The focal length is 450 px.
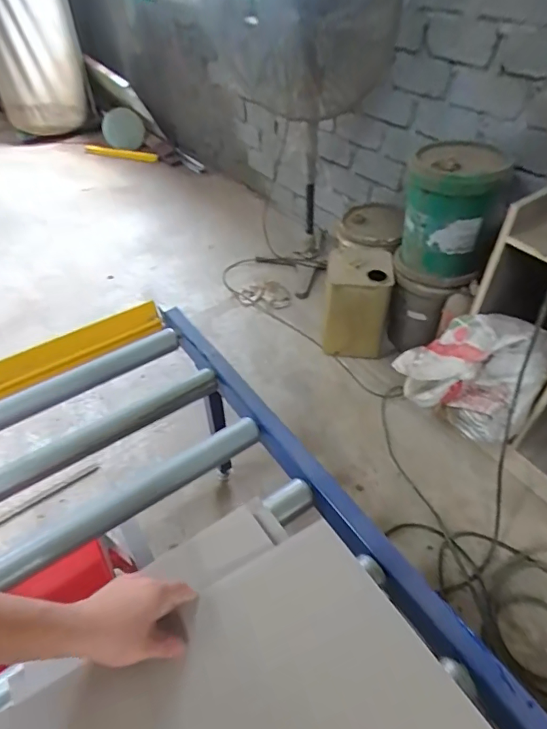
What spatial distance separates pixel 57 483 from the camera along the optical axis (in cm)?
142.1

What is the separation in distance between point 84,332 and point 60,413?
697mm

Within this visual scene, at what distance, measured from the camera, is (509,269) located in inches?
46.29

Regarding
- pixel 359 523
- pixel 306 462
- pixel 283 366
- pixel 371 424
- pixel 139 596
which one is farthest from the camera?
pixel 283 366

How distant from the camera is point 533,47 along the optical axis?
1331 mm

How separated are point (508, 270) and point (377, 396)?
2.169 feet

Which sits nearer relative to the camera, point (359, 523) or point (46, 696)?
point (46, 696)

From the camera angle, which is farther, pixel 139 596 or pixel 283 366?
pixel 283 366

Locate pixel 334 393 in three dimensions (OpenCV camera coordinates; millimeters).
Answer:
(237, 113, 1741)

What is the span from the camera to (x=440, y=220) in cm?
148.8

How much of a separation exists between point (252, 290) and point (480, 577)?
4.763 ft

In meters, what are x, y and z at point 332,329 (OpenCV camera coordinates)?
(0.227, -0.136, 1.747)

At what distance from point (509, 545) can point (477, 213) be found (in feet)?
3.35

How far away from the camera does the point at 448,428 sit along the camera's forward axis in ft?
4.96

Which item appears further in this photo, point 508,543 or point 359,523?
point 508,543

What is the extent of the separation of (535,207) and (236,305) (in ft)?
4.25

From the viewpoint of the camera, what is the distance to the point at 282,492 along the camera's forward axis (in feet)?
2.66

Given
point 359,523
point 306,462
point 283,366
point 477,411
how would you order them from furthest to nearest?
point 283,366 > point 477,411 > point 306,462 > point 359,523

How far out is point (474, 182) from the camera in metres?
1.38

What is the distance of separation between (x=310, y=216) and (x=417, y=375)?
45.31 inches

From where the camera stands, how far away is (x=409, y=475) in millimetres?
1448

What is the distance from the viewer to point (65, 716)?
41.9 cm

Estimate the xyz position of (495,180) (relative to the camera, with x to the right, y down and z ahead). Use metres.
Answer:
(0.675, -0.558, 1.367)
